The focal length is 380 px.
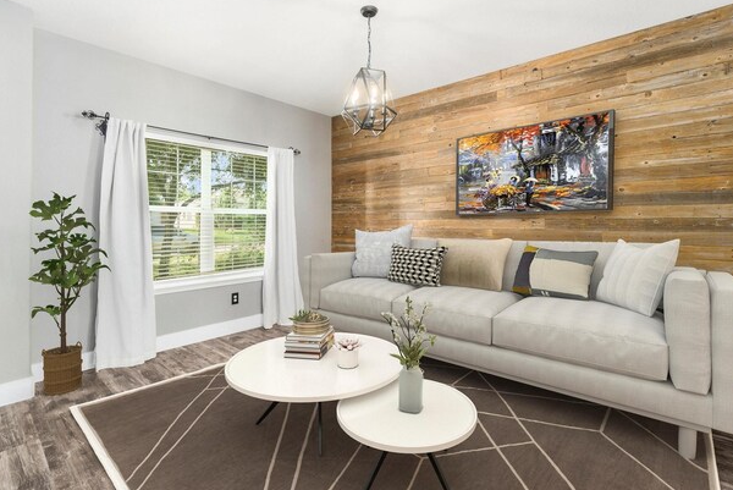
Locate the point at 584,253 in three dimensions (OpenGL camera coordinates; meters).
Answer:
(1.49, -0.06, -2.62)

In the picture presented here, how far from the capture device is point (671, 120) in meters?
2.59

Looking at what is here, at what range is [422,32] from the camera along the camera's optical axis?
273 centimetres

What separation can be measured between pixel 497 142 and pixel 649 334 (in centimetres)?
201

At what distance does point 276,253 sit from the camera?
4.04 metres

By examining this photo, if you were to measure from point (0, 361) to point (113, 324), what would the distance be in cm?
66

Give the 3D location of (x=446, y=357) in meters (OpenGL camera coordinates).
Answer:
(0.54, -0.76, -2.57)

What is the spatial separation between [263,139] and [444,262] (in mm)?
2306

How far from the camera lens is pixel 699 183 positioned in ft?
8.21

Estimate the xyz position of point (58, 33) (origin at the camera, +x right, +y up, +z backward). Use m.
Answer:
(-2.22, 1.52, -2.68)

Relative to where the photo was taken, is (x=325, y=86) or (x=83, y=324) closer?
(x=83, y=324)

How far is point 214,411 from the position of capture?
2.17 meters

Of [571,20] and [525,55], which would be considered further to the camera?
[525,55]

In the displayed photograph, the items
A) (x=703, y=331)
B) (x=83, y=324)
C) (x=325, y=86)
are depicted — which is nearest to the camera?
(x=703, y=331)

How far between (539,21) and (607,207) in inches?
55.1

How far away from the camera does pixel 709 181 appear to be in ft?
8.10

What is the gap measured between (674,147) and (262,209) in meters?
3.57

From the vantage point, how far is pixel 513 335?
2243mm

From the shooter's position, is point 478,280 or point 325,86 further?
point 325,86

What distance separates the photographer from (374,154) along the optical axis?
14.2 ft

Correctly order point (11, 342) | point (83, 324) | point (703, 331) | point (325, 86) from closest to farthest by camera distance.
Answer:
point (703, 331) < point (11, 342) < point (83, 324) < point (325, 86)

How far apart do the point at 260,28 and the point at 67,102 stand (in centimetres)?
152

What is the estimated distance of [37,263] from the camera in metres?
2.57
